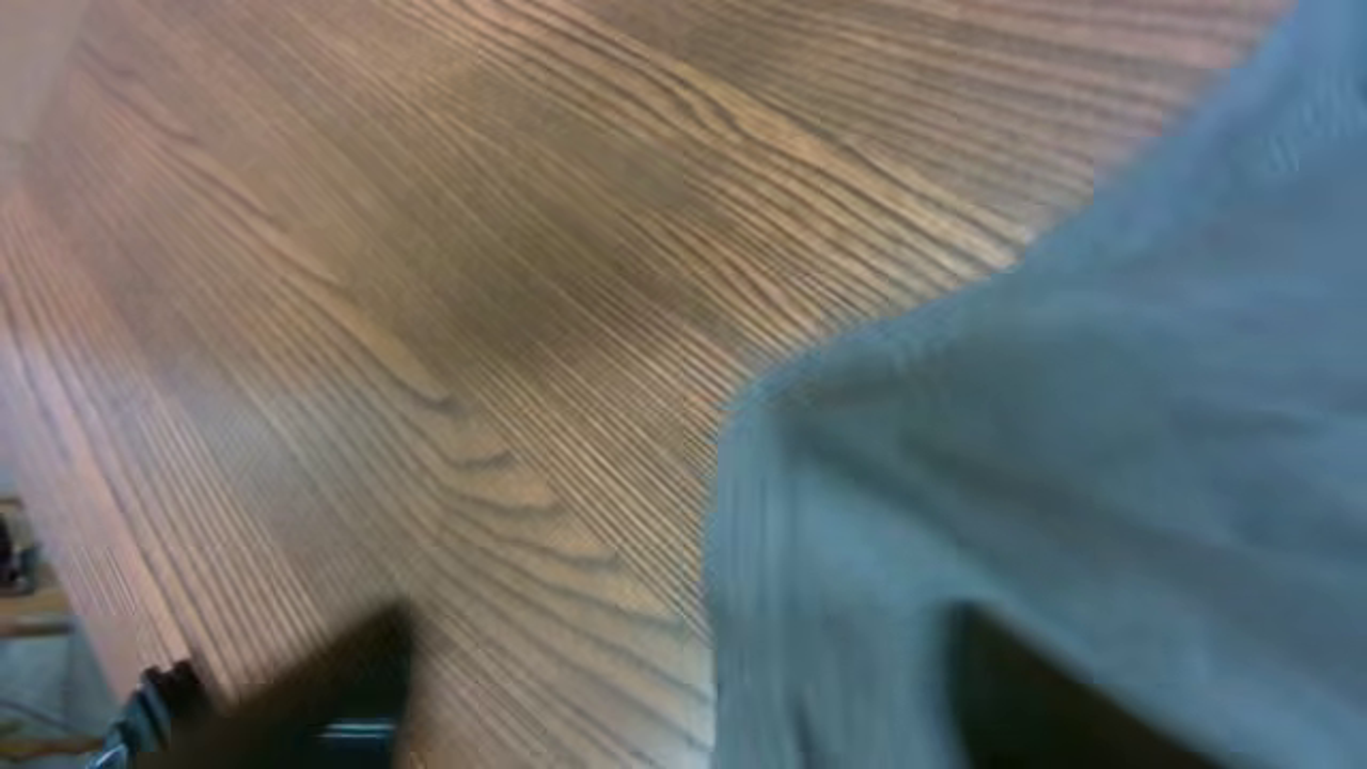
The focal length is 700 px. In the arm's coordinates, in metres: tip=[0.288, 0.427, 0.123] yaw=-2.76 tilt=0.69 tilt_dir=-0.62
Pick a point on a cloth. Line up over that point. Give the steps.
Cloth: at (1060, 451)
Going straight down, the gripper lands at: (854, 549)
Offset right in the picture ≈ 0.058 m
Offset up in the picture ≈ 0.029 m
Picture right, in the arm's axes = (cos(yaw), sin(yaw)) = (cos(-2.76), sin(-2.76)) = (-0.928, -0.372)
Picture up, in the arm's axes = (-sin(yaw), cos(yaw)) = (0.372, -0.928)
Move = offset right × picture right + offset up × picture up = 0.058 × (-0.928, -0.372) + 0.029 × (0.372, -0.928) = (-0.043, -0.048) m
Goal = tip + move = (0.288, 0.427) + (-0.043, -0.048) = (0.245, 0.379) m
Distance to move = √((-0.043)² + (-0.048)²) = 0.064 m
Lined up to begin with (within 0.02 m)? 0.064 ≥ 0.02, so no
